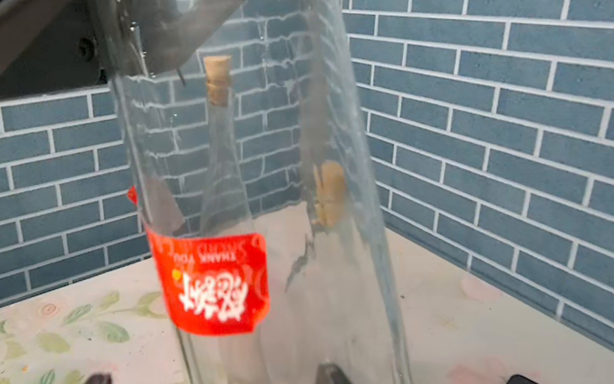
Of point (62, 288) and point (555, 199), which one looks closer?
point (62, 288)

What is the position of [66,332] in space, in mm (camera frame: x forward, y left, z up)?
(541, 309, -171)

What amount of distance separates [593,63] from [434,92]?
0.676 ft

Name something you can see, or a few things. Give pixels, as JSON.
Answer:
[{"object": "torn red label", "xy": [211, 280]}]

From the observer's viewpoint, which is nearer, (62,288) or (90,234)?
(62,288)

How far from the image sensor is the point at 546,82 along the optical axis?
25.11 inches

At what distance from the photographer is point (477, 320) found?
0.67 m

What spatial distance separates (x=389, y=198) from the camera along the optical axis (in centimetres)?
88.9

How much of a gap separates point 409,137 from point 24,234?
0.65 meters

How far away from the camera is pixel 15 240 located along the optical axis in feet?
1.97

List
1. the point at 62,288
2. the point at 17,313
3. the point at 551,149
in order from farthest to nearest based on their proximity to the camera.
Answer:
the point at 551,149
the point at 62,288
the point at 17,313

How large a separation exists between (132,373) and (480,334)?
429mm

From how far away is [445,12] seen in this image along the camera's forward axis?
705 mm

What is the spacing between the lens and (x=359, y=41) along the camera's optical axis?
84.4 cm

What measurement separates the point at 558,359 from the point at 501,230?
174 mm

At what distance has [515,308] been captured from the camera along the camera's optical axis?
2.283ft

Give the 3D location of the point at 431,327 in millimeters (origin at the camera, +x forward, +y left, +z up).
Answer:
(643, -147, -155)

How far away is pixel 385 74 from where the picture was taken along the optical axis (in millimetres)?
821
